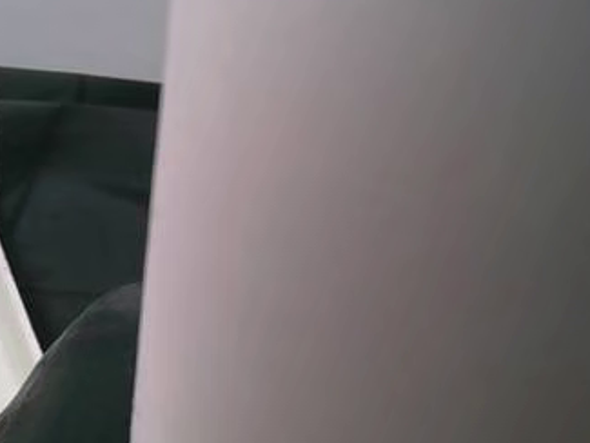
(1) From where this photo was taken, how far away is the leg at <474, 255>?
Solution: 5.1 centimeters
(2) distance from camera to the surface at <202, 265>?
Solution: 5.9 centimeters
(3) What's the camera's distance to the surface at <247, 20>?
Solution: 5.2 centimeters
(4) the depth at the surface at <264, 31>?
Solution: 5.2 centimeters
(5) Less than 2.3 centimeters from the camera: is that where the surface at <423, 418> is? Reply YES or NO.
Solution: NO
